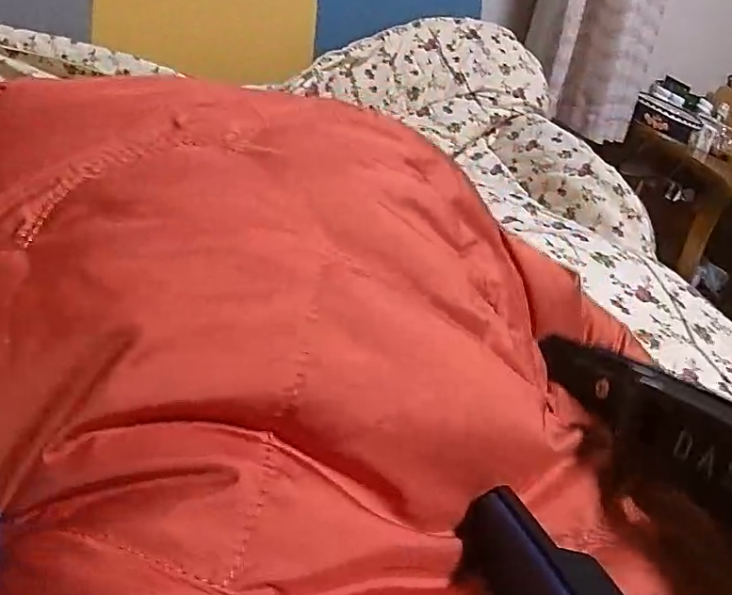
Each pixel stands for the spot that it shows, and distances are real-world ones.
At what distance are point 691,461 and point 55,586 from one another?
5.11 inches

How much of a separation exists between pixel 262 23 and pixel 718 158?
144.1 cm

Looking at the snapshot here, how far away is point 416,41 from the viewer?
39.78 inches

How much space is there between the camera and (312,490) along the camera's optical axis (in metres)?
0.093

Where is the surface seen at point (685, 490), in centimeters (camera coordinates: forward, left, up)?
(11.4, -7.6, -4.1)

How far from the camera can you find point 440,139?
100.5 centimetres

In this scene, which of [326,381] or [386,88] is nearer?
[326,381]

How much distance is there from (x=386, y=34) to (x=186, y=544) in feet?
3.416

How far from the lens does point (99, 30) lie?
0.770 m

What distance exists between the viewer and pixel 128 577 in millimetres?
76

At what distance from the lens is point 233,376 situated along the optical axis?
0.096 meters

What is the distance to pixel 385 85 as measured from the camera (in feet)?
3.297

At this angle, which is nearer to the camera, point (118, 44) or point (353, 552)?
point (353, 552)

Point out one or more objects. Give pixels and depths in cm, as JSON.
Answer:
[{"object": "orange quilted puffer jacket", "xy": [219, 363], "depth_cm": 9.7}]

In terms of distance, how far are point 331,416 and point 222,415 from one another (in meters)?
0.019

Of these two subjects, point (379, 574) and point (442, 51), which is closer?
point (379, 574)

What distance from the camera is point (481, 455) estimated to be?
11.1cm

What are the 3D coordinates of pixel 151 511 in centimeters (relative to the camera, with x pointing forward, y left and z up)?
(8.4, 3.3, -3.4)
